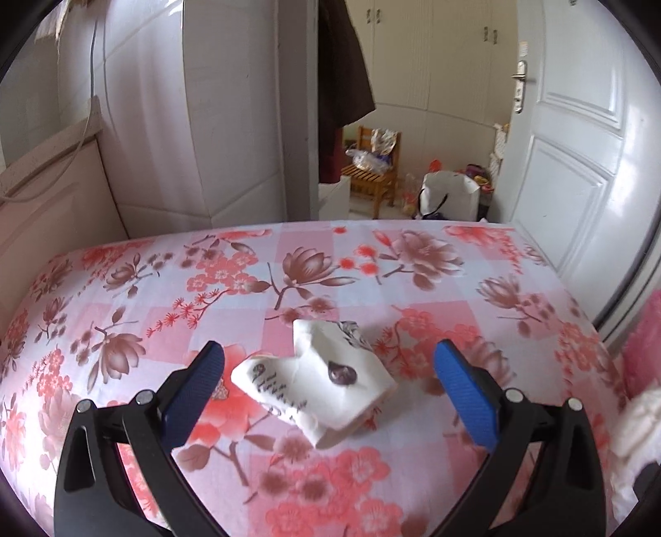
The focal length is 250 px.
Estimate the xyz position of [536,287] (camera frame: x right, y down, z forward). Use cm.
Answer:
(23.1, 1.7, 21.4)

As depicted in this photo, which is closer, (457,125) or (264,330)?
(264,330)

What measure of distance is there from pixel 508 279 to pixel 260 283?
0.252m

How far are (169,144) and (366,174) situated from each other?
4.465ft

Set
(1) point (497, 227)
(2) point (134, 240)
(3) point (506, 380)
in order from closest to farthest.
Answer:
1. (3) point (506, 380)
2. (2) point (134, 240)
3. (1) point (497, 227)

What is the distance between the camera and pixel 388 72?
1.385 m

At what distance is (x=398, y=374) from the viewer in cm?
15.3

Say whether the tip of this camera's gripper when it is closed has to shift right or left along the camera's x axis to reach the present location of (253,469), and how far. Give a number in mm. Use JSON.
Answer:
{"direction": "left", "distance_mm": 41}

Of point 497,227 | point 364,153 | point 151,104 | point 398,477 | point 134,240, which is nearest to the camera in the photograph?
point 398,477

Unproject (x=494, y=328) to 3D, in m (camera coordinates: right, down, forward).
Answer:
(0.138, 0.047, 0.178)

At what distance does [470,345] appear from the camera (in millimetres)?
167

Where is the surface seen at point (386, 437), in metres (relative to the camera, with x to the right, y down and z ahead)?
(0.033, 0.095, 0.121)

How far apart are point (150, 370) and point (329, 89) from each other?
55.5 centimetres

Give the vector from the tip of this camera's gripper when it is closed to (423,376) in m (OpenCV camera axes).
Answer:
(0.063, 0.035, 0.020)

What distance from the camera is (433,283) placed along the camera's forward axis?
218mm

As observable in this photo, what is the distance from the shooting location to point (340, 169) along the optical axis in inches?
25.75

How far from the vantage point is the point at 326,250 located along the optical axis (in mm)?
253

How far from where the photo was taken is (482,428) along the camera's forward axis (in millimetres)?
61

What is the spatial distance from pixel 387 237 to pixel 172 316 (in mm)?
229

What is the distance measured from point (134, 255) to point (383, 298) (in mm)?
295

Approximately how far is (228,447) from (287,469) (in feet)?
0.120

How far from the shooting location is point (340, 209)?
0.926 m

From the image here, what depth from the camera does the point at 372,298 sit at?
0.673ft

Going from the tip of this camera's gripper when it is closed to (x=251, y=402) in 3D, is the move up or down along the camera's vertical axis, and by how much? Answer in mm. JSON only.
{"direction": "down", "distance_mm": 45}

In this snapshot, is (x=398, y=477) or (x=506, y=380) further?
(x=506, y=380)

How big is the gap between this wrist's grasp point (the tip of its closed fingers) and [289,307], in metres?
0.074

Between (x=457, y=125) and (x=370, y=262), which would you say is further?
(x=457, y=125)
